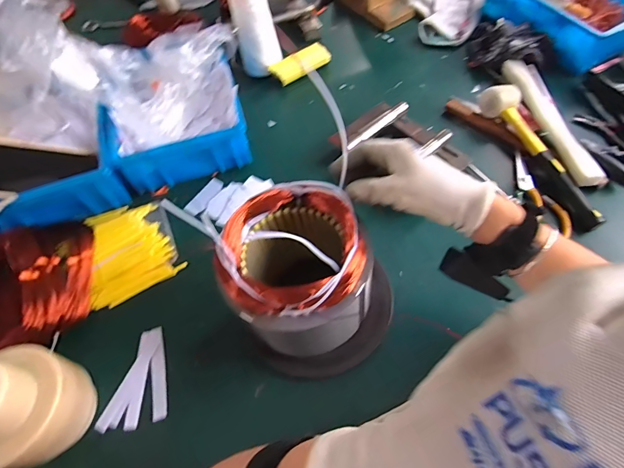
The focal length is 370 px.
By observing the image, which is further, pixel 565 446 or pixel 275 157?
pixel 275 157

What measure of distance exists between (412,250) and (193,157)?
1.196 ft

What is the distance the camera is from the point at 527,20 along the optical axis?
0.701m

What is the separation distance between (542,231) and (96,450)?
0.531 meters

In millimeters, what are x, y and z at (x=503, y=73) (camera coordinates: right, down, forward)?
(373, -312, 684)

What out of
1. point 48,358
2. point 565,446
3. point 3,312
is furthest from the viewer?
point 3,312

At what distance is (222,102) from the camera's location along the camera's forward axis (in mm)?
606

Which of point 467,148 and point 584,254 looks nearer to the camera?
point 584,254

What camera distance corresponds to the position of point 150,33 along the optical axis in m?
0.836

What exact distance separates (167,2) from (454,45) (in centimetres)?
67.6

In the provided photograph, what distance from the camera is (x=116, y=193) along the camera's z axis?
60.8 centimetres

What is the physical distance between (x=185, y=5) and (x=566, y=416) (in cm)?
113.0

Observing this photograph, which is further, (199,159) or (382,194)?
(199,159)

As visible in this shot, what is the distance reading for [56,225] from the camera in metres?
0.577

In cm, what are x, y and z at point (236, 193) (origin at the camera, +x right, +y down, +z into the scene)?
(-12.0, -6.5, 60.7)

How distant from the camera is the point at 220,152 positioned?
595mm

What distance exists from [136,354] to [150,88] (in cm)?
46.3

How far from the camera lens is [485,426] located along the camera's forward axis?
0.104m

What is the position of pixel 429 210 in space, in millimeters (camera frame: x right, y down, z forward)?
(113, -23, 339)

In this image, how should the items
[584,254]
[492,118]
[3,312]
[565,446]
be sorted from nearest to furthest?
[565,446], [584,254], [3,312], [492,118]

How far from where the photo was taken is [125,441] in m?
0.437

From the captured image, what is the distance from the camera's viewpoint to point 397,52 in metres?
0.768

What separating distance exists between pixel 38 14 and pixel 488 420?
68.9 cm
